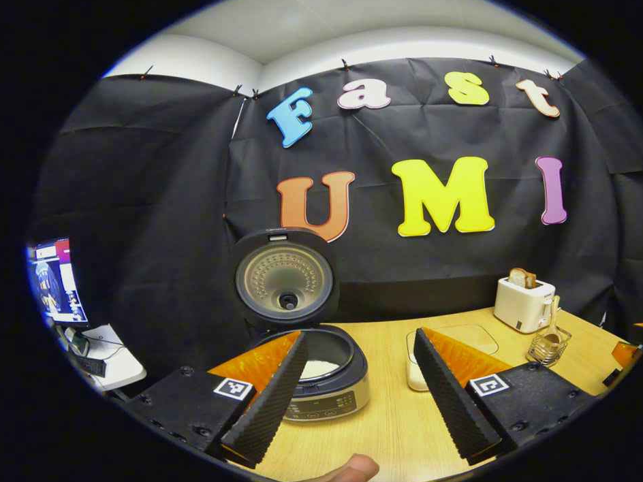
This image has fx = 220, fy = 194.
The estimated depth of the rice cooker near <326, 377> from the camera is 25.5 cm.
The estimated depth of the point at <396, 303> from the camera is 69.3 cm.
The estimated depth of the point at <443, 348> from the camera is 9.5 cm.
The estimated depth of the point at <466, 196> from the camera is 55.9 cm.
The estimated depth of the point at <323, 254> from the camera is 39.1 cm.
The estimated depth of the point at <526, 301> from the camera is 35.6 cm.
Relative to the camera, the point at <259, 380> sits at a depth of 8.4 cm.
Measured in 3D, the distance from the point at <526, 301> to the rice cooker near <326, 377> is 54.5 cm.
